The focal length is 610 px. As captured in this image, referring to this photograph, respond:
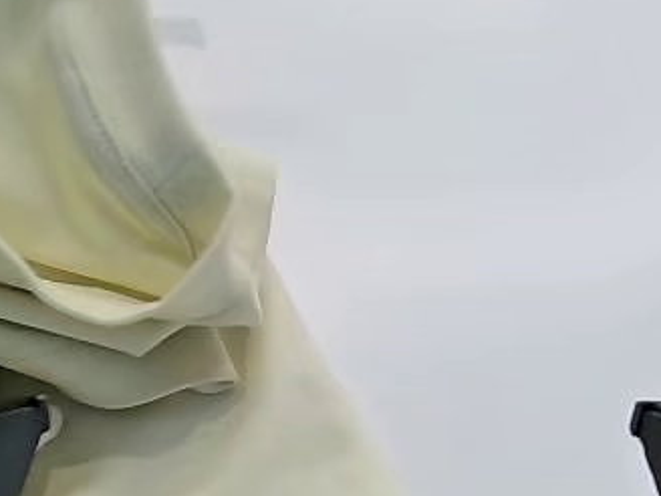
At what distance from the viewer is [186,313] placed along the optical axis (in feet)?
0.37

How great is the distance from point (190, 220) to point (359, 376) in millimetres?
82

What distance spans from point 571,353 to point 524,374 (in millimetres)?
24

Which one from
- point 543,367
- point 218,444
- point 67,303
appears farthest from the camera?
point 543,367

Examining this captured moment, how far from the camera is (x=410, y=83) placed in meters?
0.28

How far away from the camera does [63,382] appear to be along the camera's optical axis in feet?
0.40

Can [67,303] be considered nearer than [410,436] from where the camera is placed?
Yes

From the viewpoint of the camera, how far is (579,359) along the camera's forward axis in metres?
0.21

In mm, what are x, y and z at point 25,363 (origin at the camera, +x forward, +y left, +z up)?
(118, 59, -22)

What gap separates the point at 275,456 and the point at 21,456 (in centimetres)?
7.4

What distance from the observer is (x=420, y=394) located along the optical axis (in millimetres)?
181

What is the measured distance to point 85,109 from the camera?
125 mm

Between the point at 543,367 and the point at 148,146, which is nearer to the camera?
the point at 148,146

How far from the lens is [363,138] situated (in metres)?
0.25

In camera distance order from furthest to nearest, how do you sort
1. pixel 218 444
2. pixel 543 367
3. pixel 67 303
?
pixel 543 367
pixel 218 444
pixel 67 303

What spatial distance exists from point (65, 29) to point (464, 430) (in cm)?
14.0

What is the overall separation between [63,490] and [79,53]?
0.297ft

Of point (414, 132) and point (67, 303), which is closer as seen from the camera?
point (67, 303)

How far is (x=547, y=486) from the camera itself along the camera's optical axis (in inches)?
6.82

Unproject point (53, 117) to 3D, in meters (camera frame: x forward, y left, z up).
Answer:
(0.127, 0.053, 0.024)

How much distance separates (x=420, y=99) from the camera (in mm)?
279

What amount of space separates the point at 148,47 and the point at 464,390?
12.7cm

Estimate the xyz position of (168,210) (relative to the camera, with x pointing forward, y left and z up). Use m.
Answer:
(0.119, 0.030, 0.006)
